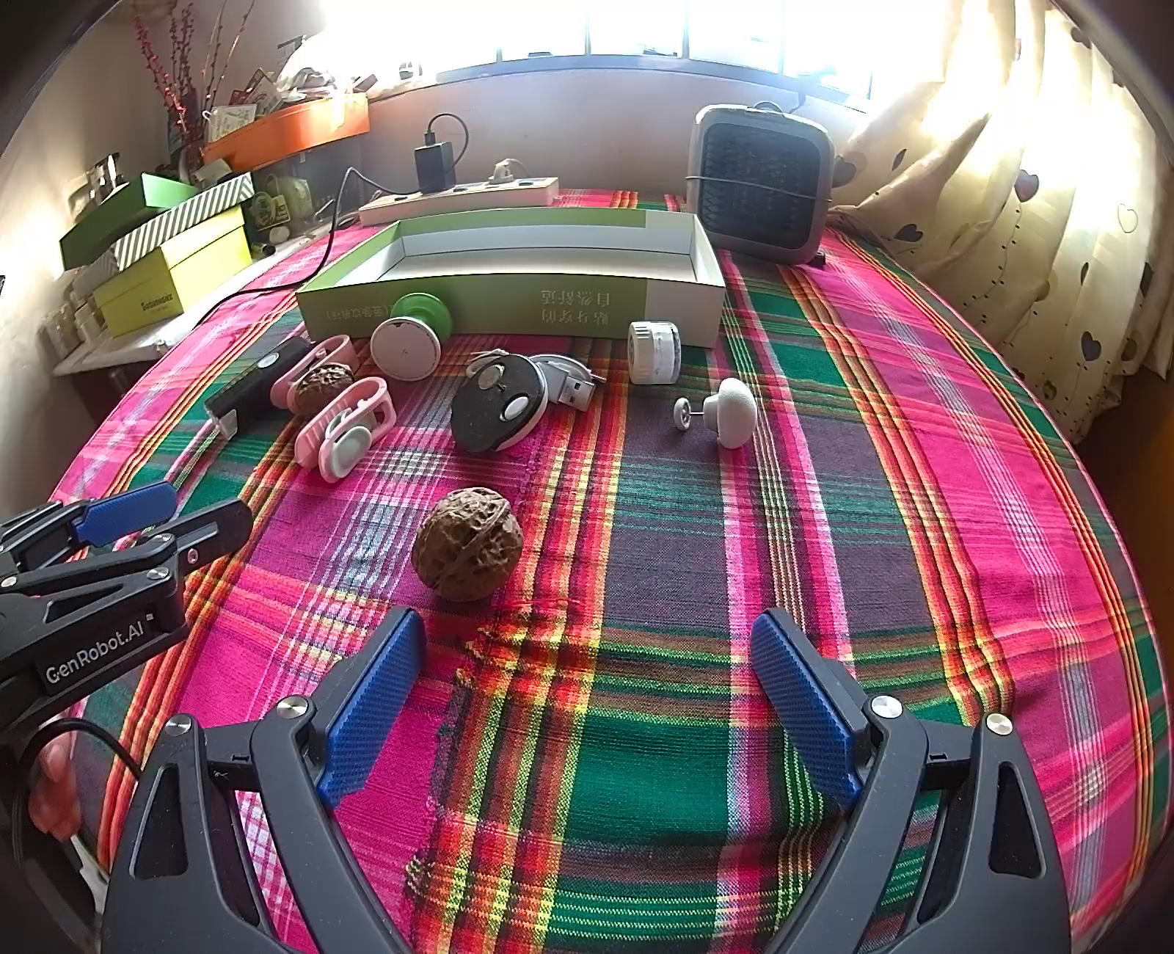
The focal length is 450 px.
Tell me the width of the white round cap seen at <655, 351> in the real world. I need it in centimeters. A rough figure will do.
My estimate is 2 cm.
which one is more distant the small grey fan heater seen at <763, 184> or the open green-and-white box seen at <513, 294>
The small grey fan heater, by depth.
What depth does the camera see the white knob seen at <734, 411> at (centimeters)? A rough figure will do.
That's 15 cm.
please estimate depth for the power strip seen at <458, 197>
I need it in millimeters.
Around 438 mm.
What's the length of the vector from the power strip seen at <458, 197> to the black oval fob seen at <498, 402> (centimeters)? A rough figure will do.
roughly 44 cm
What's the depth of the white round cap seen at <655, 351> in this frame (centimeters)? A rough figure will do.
It's 17 cm away.
